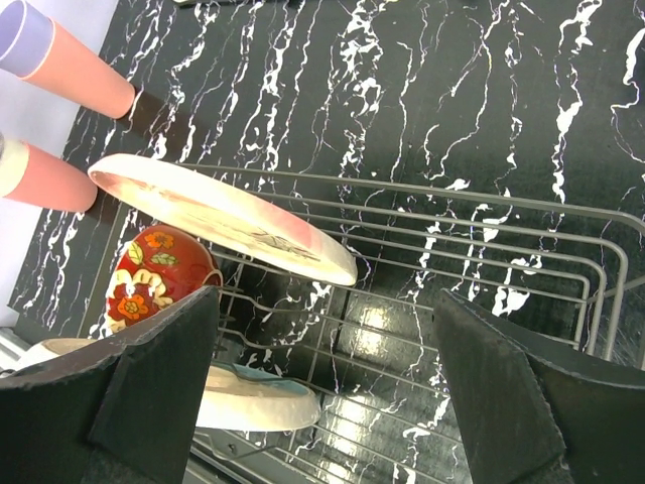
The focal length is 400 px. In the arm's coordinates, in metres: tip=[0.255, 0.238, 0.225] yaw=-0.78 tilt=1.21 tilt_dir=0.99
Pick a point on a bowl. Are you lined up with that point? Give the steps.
Bowl: at (156, 277)
Spot straight below the gripper: (440, 333)
Gap right in the picture: about -0.201 m
Gap up in the picture: about 0.045 m
Picture right, in the arm's axes = (cos(yaw), sin(yaw)) = (cos(-0.78), sin(-0.78)) = (0.711, -0.703)
Picture up, in the arm's axes = (-sin(yaw), cos(yaw)) = (0.703, 0.711)
Move = gap right * picture right + gap up * picture up = -0.201 * (0.711, -0.703) + 0.045 * (0.703, 0.711) = (-0.111, 0.173) m
New position = tip + move = (0.255, 0.238) + (-0.111, 0.173) = (0.144, 0.411) m
Length of the move = sqrt((-0.111)^2 + 0.173^2) = 0.206 m
Lined up (within 0.02 m)? 0.206 >= 0.02, so no
